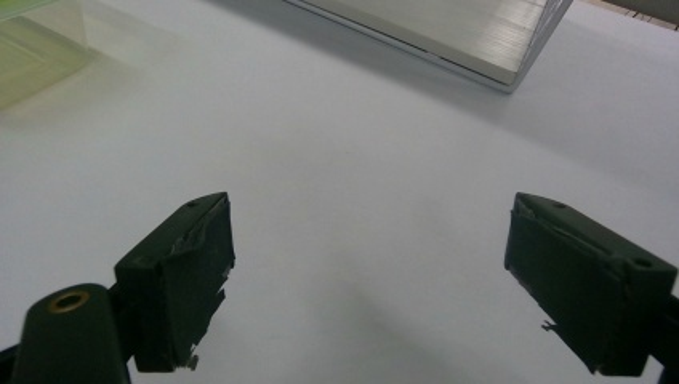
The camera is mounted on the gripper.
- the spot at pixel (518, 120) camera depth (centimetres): 21.9
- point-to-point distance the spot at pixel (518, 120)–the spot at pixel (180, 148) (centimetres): 19.9
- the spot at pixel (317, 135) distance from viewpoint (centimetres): 19.0
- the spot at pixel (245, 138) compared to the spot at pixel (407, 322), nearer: spot at pixel (407, 322)
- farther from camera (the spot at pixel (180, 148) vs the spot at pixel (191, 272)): spot at pixel (180, 148)
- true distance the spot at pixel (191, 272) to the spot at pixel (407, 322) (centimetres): 9.4
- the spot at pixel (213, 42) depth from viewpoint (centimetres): 23.0
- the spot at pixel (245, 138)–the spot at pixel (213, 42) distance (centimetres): 9.2
